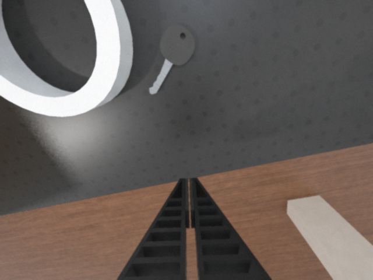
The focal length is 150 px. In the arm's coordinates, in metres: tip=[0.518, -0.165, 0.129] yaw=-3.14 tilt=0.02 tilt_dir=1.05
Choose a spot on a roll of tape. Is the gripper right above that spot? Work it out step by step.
Roll of tape: pixel (101, 81)
Going straight down, the gripper lands at: (188, 151)
Gap right in the image ≈ -0.056 m
Gap up in the image ≈ 0.068 m
Image right, in the arm's axes = (cos(yaw), sin(yaw)) = (cos(-3.14), sin(-3.14)) = (-1.000, -0.002)
Image up, in the arm's axes = (-sin(yaw), cos(yaw)) = (0.002, -1.000)
Move = gap right × image right + gap up × image up = -0.056 × (-1.000, -0.002) + 0.068 × (0.002, -1.000) = (0.056, -0.068) m
Target = tip + move = (0.518, -0.165) + (0.056, -0.068) = (0.574, -0.233) m
Length of the move = √(0.056² + (-0.068)²) = 0.088 m
Lined up (within 0.02 m)? 0.088 ≥ 0.02, so no
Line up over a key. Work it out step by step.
Key: pixel (173, 51)
Going straight down, the gripper lands at: (188, 151)
Gap right in the image ≈ -0.008 m
Gap up in the image ≈ 0.086 m
Image right, in the arm's axes = (cos(yaw), sin(yaw)) = (cos(-3.14), sin(-3.14)) = (-1.000, -0.002)
Image up, in the arm's axes = (-sin(yaw), cos(yaw)) = (0.002, -1.000)
Move = gap right × image right + gap up × image up = -0.008 × (-1.000, -0.002) + 0.086 × (0.002, -1.000) = (0.008, -0.086) m
Target = tip + move = (0.518, -0.165) + (0.008, -0.086) = (0.526, -0.251) m
Length of the move = √(0.008² + (-0.086)²) = 0.086 m
Already lined up (within 0.02 m)? 0.086 ≥ 0.02, so no
